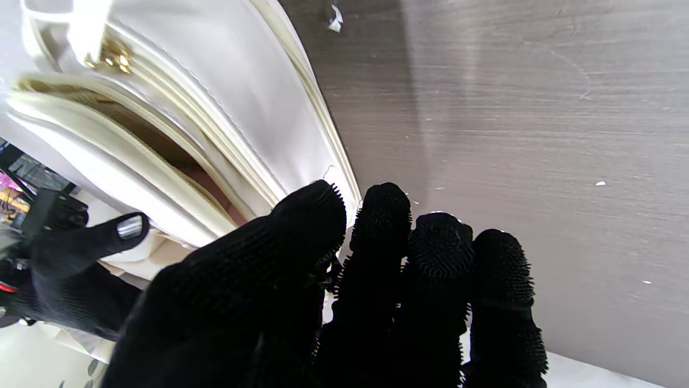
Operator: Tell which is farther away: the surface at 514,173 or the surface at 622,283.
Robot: the surface at 622,283
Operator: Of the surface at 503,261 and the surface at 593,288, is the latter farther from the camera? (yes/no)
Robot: yes
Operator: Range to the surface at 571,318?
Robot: 329mm
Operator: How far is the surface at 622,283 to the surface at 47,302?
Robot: 441mm
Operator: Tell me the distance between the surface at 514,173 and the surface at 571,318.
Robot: 256mm
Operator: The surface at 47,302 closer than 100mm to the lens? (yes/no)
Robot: no
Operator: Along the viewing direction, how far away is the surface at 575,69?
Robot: 124mm
